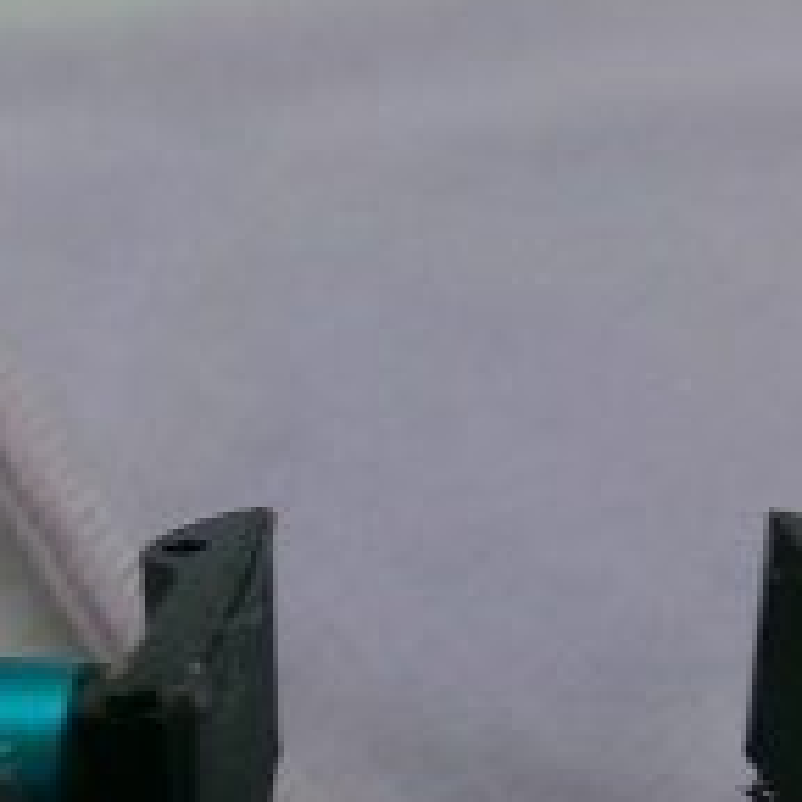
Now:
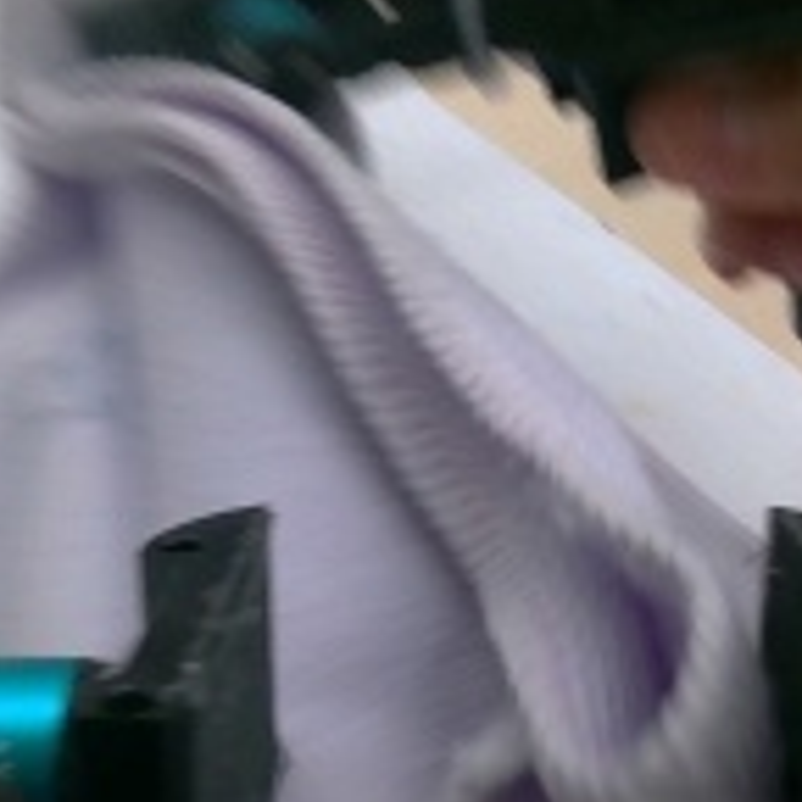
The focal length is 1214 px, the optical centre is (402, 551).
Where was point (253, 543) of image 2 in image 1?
on the gripper
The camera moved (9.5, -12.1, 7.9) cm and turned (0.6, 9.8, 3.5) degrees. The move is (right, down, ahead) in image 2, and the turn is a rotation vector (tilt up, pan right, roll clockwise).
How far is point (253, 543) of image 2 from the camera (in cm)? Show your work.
In image 1: it moves with the camera, so can't triangulate
Depth: about 9.7 cm
